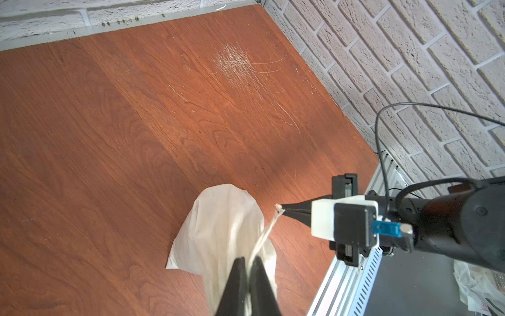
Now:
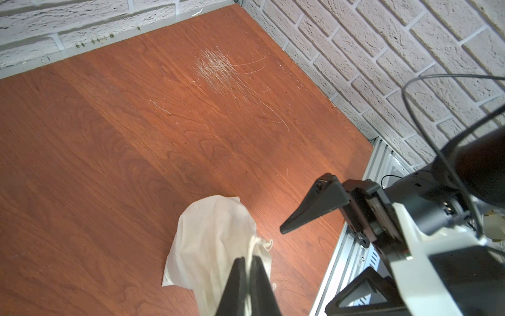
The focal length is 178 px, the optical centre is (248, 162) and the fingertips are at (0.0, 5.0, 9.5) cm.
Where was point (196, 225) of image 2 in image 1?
[210, 211]
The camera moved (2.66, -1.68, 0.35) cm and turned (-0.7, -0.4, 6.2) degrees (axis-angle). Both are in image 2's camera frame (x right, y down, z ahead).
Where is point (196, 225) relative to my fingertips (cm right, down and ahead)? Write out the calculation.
Same point in image 1: (210, 211)
Lens distortion: small
With the camera's turn undone = (210, 211) rotated by (0.7, 0.4, -6.2) degrees = (217, 212)
Disparity in x = 217 - 196 = 21 px
Pixels from centre = 217 - 248 = -31 px
Depth = (focal length * move right - pixels from centre * move ahead) / disparity = (178 * 2.66 - (-31) * 0.35) / 21 = (473.48 - (-10.85)) / 21 = 484.33 / 21 = 23.1 cm
Right of the camera ~ -6.7 cm
Down from the camera ~ 7.5 cm
From the fingertips = (right, down, depth) - fingertips = (-6.7, 7.5, 23.1) - (0.0, 5.0, 9.5) = (-6.7, 2.5, 13.6) cm
Would the fingertips close on that exact spot? no
